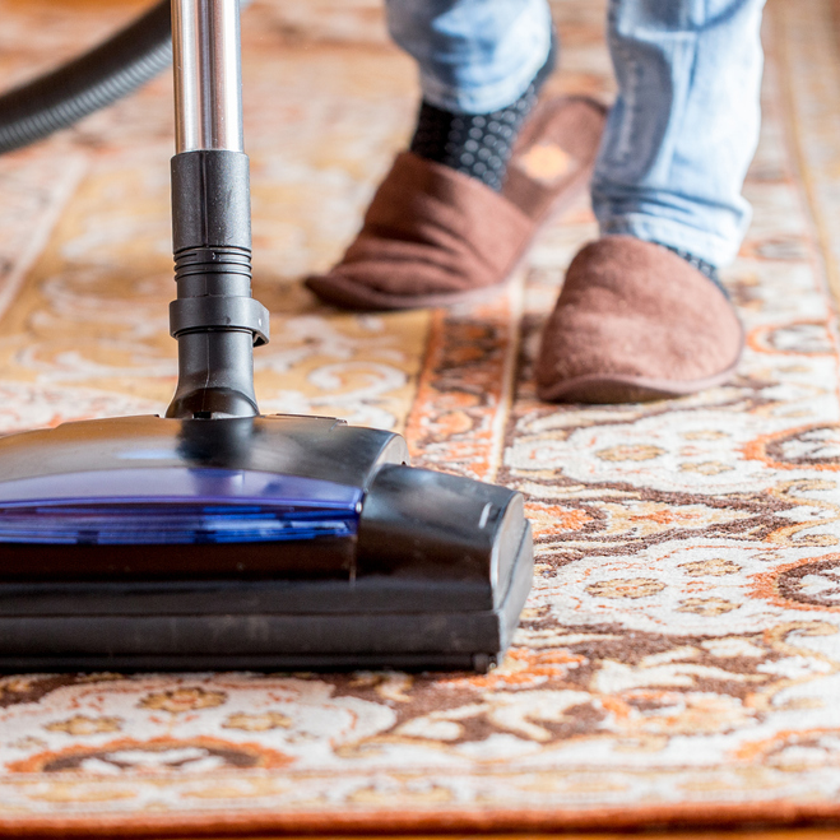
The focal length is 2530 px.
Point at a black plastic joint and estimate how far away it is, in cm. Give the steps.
Pixel: (219, 315)
Opposite edges: (167, 312), (267, 319)
Size in pixels = √((267 − 167)² + (319 − 312)²) = 100 px
Physical size ≈ 4.6 cm
Distance from the camera = focal length × physical size / size in pixels = 2530 × 4.6 / 100 = 116.4 cm
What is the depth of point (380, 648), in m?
1.04
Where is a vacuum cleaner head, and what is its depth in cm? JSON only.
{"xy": [167, 556], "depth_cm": 103.1}
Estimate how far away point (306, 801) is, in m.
0.98
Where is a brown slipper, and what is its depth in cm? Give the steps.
Pixel: (463, 218)
Opposite edges: (326, 301), (604, 125)
Size in pixels = √((604 − 326)² + (301 − 125)²) = 329 px
Physical size ≈ 20.2 cm
Distance from the camera = focal length × physical size / size in pixels = 2530 × 20.2 / 329 = 155.3 cm
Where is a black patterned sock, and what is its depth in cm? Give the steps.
Pixel: (478, 133)
Opposite edges: (425, 158), (555, 66)
Size in pixels = √((555 − 425)² + (158 − 66)²) = 159 px
Physical size ≈ 9.8 cm
Distance from the camera = focal length × physical size / size in pixels = 2530 × 9.8 / 159 = 155.9 cm
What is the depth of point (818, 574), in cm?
114.5
